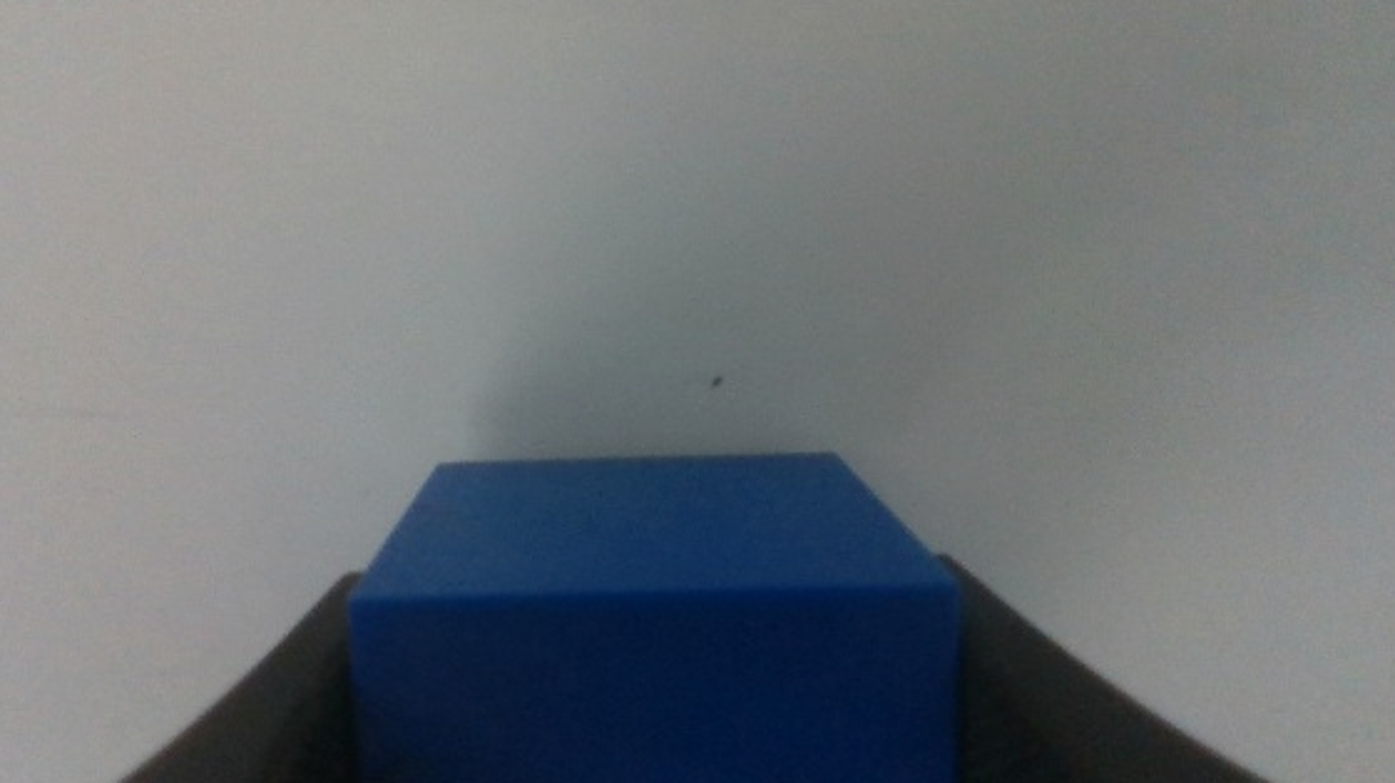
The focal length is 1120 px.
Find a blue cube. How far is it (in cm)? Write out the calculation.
Position in the image: (657, 627)
Endpoints: (351, 636), (956, 636)
Apparent size = 956 − 351 = 605 px
Physical size ≈ 5.3 cm
Distance = focal length × physical size / apparent size = 1120 × 5.3 / 605 = 9.8 cm
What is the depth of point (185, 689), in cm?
15.2
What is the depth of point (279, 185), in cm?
14.5
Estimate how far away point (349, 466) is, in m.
0.149
